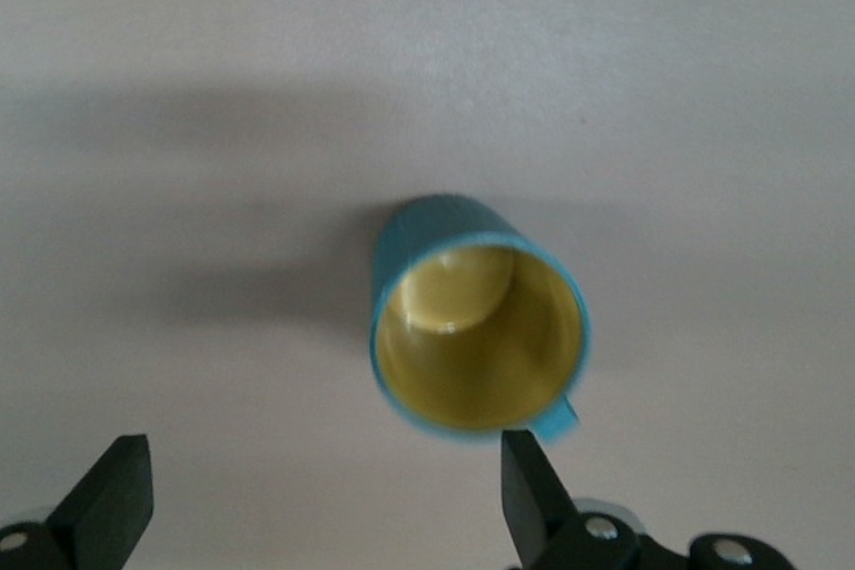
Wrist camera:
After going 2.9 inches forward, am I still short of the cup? Yes
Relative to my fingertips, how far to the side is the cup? 2.8 inches right
